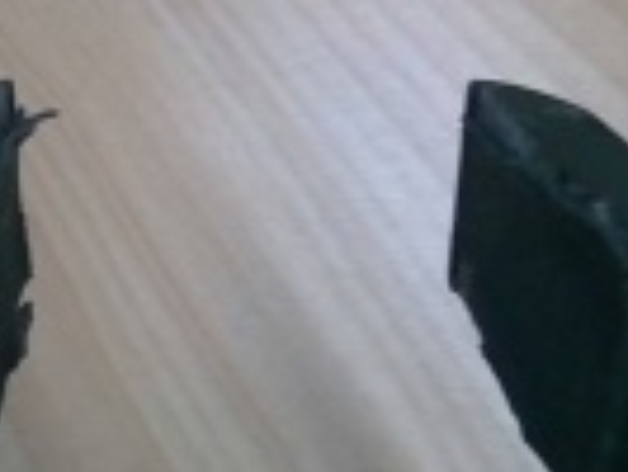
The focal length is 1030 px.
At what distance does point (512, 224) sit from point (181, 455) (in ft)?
0.300

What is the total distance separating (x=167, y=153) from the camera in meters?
0.191

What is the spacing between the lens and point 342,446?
169mm

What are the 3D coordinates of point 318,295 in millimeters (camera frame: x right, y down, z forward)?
(0, 10, 178)

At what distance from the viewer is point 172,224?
0.608 ft

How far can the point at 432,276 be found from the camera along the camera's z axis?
178 millimetres

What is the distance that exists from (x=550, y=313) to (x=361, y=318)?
87 millimetres

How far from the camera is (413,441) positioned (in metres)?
0.168

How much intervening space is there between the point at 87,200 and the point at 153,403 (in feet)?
0.132

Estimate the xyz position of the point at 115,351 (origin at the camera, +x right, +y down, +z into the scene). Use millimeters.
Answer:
(-34, 20, 177)

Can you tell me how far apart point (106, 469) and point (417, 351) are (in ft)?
0.177

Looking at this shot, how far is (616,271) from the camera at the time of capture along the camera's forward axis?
0.080 m

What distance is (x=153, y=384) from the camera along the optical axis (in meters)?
0.175

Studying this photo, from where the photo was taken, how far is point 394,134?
0.188 m

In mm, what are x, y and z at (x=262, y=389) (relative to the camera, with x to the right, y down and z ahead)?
(-9, 25, 173)

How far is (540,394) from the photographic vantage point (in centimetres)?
9.4

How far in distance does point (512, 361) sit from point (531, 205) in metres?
0.015

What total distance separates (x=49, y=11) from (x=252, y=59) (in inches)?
1.79
